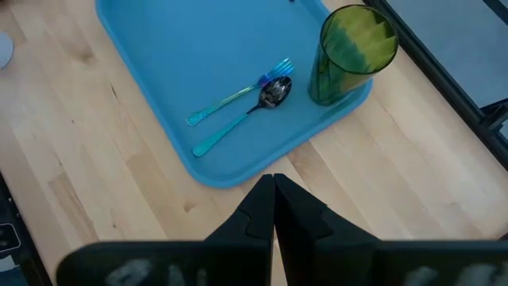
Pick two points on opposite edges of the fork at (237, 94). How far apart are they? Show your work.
Physical span ≈ 21.0 cm
Edge pixels: (188, 124), (292, 63)
Span in pixels = sqrt((292 - 188)^2 + (124 - 63)^2) = 121 px
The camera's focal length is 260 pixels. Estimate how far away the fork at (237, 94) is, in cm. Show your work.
Depth = focal length * physical span / span in pixels = 260 * 21.0 / 121 = 45.1 cm
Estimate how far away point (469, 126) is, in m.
0.430
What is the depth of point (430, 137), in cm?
42.8
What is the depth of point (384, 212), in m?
0.408
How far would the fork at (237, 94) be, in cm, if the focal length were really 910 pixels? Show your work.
Depth = focal length * physical span / span in pixels = 910 * 21.0 / 121 = 157.9 cm
